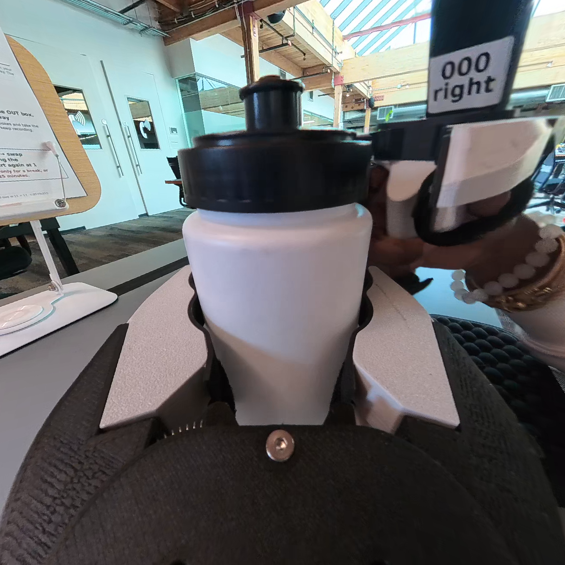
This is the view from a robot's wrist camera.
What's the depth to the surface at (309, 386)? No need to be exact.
9 centimeters
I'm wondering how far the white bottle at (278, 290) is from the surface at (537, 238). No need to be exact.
21 centimeters
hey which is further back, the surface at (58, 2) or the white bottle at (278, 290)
The surface at (58, 2)
